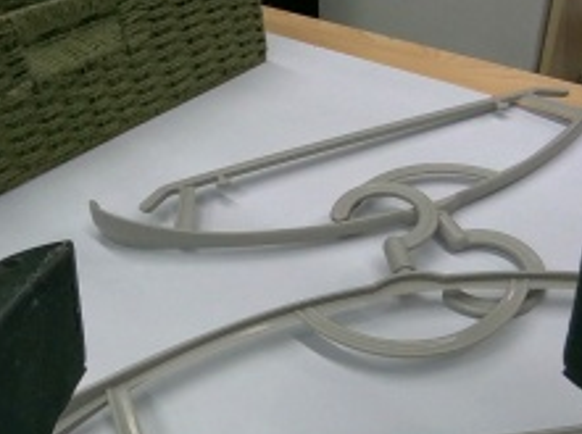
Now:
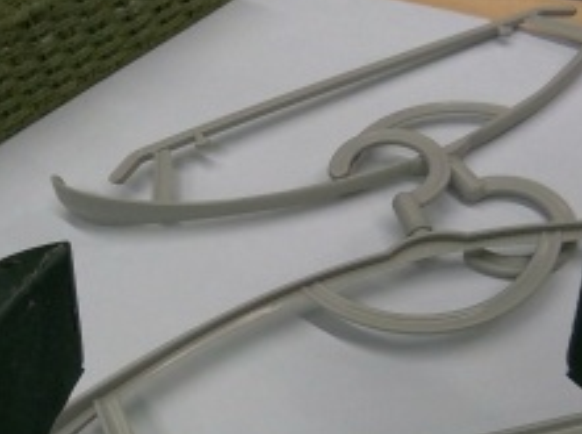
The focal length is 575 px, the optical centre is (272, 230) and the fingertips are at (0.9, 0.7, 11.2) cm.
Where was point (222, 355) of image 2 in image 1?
[221, 363]
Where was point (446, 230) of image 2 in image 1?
[428, 271]
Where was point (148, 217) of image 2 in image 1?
[170, 242]
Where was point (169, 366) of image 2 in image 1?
[175, 366]
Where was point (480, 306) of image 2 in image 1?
[451, 336]
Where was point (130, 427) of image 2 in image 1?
[135, 414]
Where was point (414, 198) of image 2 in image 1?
[403, 242]
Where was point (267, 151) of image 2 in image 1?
[279, 194]
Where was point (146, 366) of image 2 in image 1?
[155, 364]
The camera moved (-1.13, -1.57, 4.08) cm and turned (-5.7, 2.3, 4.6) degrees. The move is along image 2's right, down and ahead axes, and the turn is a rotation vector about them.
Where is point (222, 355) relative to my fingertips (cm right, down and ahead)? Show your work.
In image 1: (221, 363)
Lens distortion: small
With the camera's turn undone = (221, 363) rotated by (5.7, -2.3, -4.6) degrees = (207, 309)
Shift in y = 309 - 355 = -46 px
Pixels from centre = 309 - 230 = 79 px
Depth = (focal length · move down - pixels from centre · move ahead) / shift = (575 · (-1.57) - 79 · 4.08) / (-46) = (-902.75 - 322.32) / (-46) = -1225.07 / (-46) = 26.6 cm
Right of the camera = (x - centre x) · depth / focal length = (222 - 272) · 26.6 / 575 = -2.3 cm
Down from the camera = (y - centre y) · depth / focal length = (355 - 230) · 26.6 / 575 = 5.8 cm
From the fingertips = (right, down, depth) - fingertips = (-2.3, 5.8, 26.6) - (0.9, 0.7, 11.2) = (-3.2, 5.1, 15.4) cm
Between the fingers? no
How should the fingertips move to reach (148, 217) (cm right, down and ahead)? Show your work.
In image 1: (170, 242)
Lens distortion: small
With the camera's turn undone = (170, 242) rotated by (5.7, -2.3, -4.6) degrees = (145, 194)
Shift in y = 194 - 217 = -23 px
Pixels from centre = 194 - 230 = -36 px
Depth = (focal length · move down - pixels from centre · move ahead) / shift = (575 · (-1.57) - (-36) · 4.08) / (-23) = (-902.75 - (-146.88)) / (-23) = -755.87 / (-23) = 32.9 cm
Right of the camera = (x - centre x) · depth / focal length = (148 - 272) · 32.9 / 575 = -7.1 cm
Down from the camera = (y - centre y) · depth / focal length = (217 - 230) · 32.9 / 575 = -0.7 cm
From the fingertips = (right, down, depth) - fingertips = (-7.1, -0.7, 32.9) - (0.9, 0.7, 11.2) = (-8.0, -1.4, 21.7) cm
Between the fingers? no
